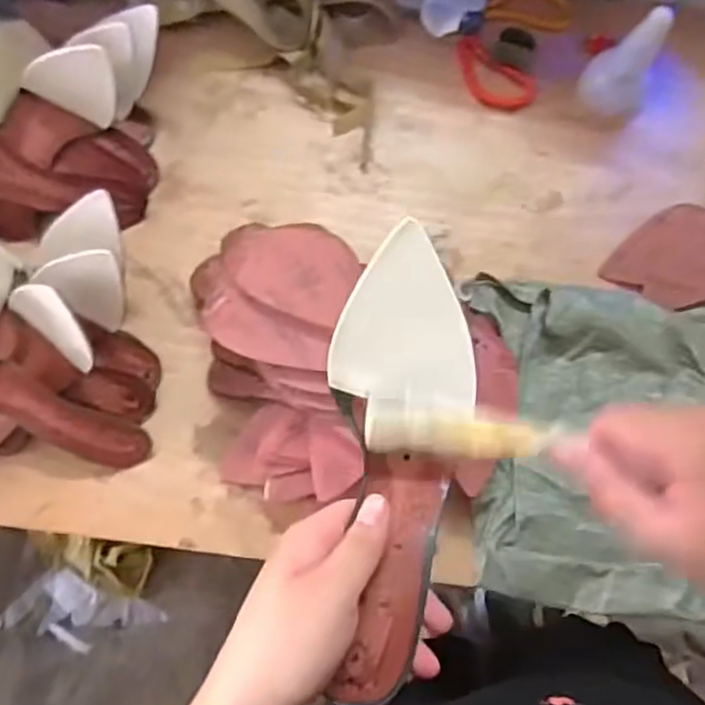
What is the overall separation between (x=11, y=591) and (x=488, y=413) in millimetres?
1030

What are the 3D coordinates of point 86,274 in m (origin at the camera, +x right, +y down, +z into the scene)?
(-0.214, -0.062, 0.575)

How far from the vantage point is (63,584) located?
4.087ft

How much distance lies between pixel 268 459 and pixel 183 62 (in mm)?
442

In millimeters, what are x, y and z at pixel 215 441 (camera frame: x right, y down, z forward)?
(-128, 84, 667)

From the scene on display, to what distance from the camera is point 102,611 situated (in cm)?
124.3

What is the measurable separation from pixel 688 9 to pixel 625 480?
24.92 inches

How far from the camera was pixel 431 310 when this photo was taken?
0.37m

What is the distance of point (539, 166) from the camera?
73.8 centimetres

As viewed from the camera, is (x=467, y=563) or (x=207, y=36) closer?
(x=467, y=563)

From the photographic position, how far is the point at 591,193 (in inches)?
28.22

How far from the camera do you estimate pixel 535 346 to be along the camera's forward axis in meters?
0.67

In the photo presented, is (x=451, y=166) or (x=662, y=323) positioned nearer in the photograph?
(x=662, y=323)

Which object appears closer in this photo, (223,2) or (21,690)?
(223,2)

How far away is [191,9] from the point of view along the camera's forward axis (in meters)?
0.75

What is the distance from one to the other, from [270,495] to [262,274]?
190 mm

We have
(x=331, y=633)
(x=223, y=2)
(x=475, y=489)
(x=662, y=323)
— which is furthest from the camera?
(x=223, y=2)

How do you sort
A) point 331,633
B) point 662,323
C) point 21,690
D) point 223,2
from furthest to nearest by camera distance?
point 21,690 → point 223,2 → point 662,323 → point 331,633

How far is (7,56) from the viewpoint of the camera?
2.093ft

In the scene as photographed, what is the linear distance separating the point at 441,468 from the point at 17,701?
1.18 m

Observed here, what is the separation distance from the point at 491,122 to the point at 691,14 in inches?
9.27

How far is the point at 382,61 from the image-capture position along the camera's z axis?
0.77 metres

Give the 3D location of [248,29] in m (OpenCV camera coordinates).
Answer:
(-0.112, -0.349, 0.771)
